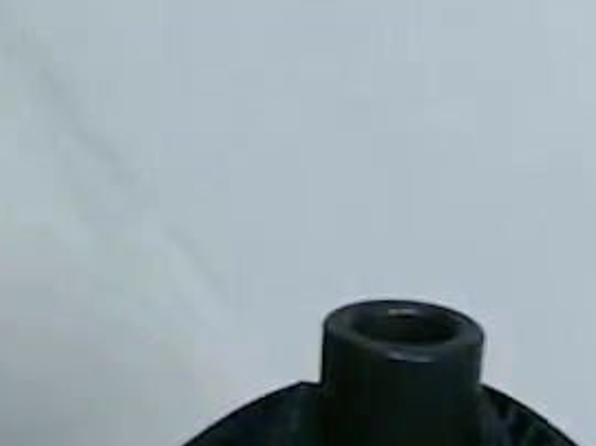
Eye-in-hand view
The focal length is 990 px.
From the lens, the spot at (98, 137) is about 320 mm away.
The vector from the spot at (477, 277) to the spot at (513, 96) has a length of 56 mm.
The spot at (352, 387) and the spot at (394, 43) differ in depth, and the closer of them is the spot at (352, 387).
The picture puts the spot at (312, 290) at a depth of 303 mm.
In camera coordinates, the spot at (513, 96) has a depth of 298 mm.
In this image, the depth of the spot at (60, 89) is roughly 324 mm.
